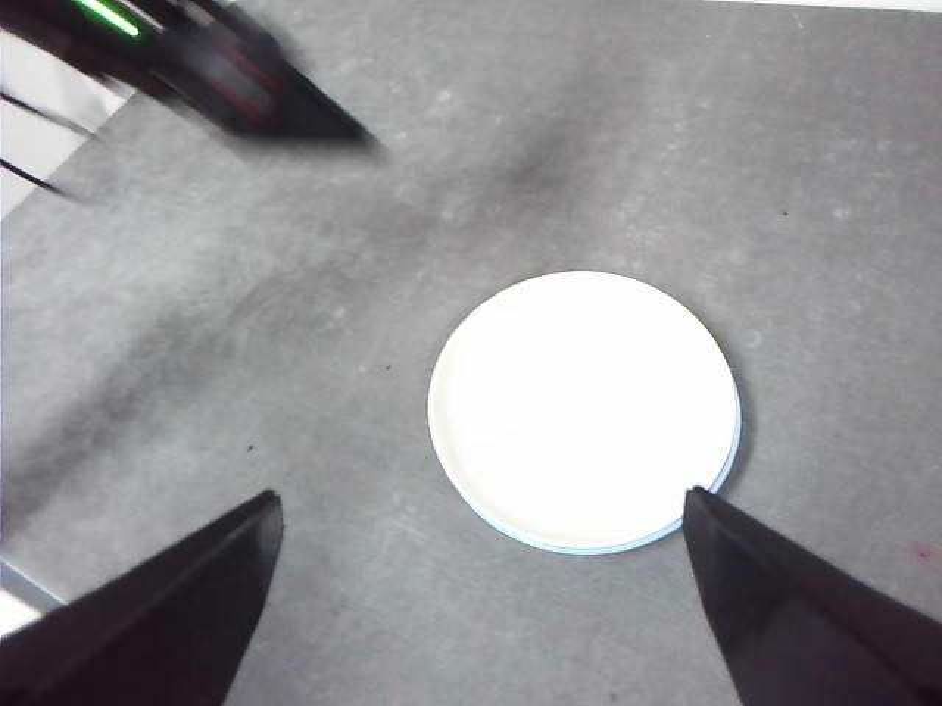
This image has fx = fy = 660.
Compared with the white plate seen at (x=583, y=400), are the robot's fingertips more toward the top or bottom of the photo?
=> bottom
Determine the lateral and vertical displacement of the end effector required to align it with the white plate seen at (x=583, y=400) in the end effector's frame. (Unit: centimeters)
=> right: 7.2cm, down: 13.2cm
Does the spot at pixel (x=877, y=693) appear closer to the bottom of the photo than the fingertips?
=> yes
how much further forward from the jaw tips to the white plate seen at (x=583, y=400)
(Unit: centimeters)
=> 32.3cm
